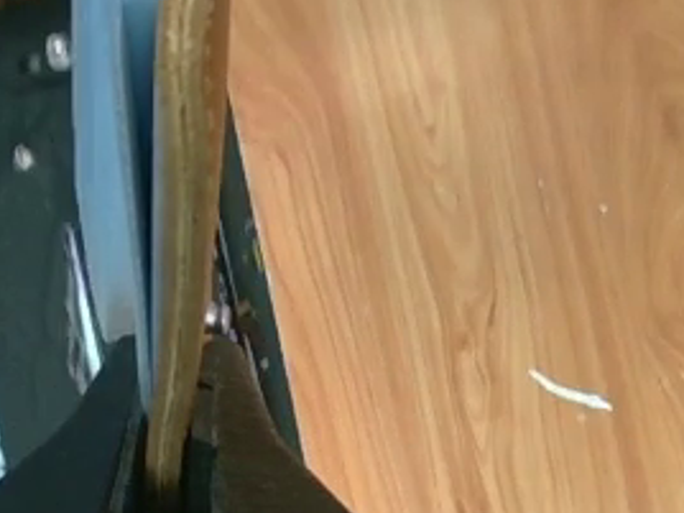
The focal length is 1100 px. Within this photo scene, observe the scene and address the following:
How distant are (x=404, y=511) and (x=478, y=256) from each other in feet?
0.352

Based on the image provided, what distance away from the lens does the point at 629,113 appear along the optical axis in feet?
1.453

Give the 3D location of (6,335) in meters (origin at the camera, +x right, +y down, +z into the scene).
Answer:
(-0.151, 0.035, 0.481)

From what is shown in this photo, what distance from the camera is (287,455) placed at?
0.101 meters

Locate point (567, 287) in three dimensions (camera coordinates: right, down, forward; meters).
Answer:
(0.087, 0.012, 0.444)

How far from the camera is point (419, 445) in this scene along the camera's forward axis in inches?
17.79

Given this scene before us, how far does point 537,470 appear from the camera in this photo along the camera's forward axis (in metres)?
0.444

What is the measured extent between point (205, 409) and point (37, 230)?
1.274ft

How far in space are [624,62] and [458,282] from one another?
0.108 metres

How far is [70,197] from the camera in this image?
47.7cm

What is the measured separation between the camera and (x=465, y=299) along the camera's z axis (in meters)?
0.451

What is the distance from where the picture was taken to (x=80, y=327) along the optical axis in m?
0.474

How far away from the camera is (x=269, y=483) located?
0.093 metres

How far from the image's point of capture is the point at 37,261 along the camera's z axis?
1.572ft

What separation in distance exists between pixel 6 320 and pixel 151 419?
40.1 centimetres

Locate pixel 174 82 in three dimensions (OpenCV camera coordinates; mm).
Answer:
(-14, -15, 91)
